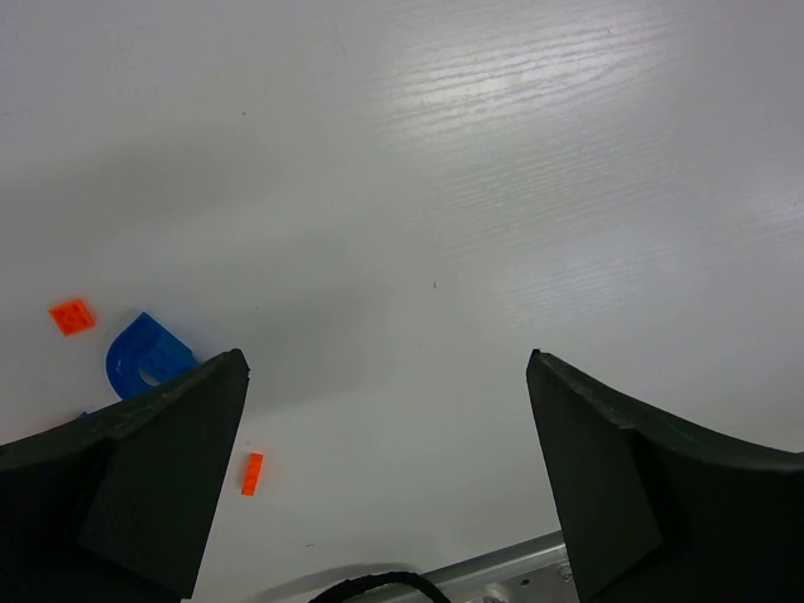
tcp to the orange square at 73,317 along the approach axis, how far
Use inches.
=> approx. 3 in
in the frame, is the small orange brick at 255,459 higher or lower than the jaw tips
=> lower
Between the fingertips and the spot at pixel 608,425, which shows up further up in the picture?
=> the fingertips
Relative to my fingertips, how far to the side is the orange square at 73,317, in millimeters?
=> left 167 mm
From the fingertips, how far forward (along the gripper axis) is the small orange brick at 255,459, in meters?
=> approx. 0.04 m
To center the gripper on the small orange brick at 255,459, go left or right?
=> left
